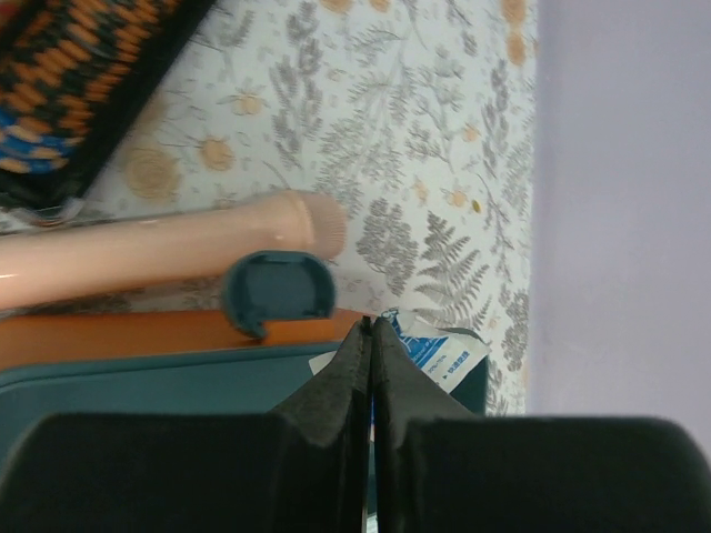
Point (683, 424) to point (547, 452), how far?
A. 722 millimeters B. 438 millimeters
B.
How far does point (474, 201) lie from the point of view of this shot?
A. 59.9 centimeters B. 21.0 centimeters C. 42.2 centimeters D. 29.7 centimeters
C.
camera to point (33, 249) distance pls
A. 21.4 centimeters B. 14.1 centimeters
A.
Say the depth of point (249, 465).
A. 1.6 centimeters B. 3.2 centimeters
B.
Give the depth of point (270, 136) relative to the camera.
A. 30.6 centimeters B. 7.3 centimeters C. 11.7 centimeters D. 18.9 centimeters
A.
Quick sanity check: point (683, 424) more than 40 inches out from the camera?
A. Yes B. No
B.
